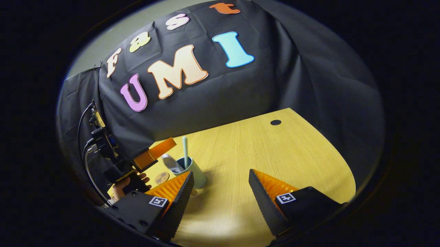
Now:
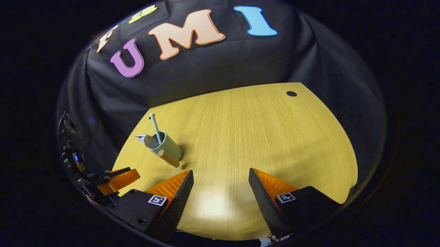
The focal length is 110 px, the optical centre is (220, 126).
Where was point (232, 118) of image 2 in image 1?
[211, 153]
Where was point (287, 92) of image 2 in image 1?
[271, 122]
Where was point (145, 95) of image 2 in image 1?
[151, 130]
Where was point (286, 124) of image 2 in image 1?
[260, 155]
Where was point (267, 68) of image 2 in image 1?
[252, 99]
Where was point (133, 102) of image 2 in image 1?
[141, 133]
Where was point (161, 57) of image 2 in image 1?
[160, 96]
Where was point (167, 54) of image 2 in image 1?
[164, 93]
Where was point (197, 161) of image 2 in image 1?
hidden
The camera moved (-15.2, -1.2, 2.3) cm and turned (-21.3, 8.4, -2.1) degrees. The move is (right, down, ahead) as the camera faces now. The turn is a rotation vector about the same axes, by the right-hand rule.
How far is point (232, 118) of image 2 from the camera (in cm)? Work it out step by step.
In image 1: (211, 153)
Lens distortion: small
Corrected for the turn = (211, 153) rotated by (21.3, -8.4, 2.1) degrees = (194, 111)
Shift in x = 194 - 232 = -38 px
Pixels from centre = 194 - 220 = -26 px
Depth = (focal length * move right - pixels from centre * move ahead) / shift = (110 * (-15.2) - (-26) * 2.3) / (-38) = (-1672 - (-59.8)) / (-38) = -1612.2 / (-38) = 42.4 cm
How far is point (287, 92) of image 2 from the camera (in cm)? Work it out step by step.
In image 1: (271, 122)
Lens distortion: too large to triangulate
Depth by eye ~ 45.7 cm
